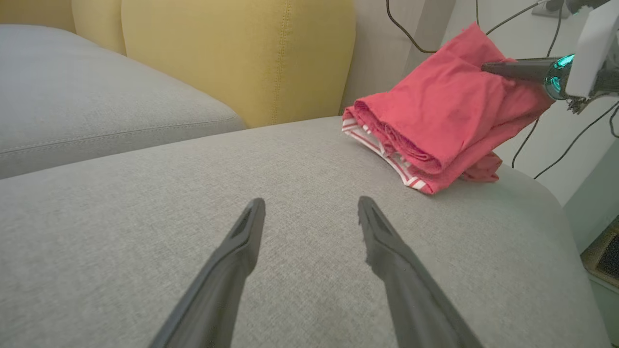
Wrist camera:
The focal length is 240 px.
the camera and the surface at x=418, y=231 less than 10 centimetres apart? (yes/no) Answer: No
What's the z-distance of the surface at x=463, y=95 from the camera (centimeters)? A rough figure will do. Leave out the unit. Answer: 27
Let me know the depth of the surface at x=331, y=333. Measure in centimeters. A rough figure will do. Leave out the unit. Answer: 12
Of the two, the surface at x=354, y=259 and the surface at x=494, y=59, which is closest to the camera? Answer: surface at x=354, y=259
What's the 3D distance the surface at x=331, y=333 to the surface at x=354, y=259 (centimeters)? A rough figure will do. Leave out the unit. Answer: 5
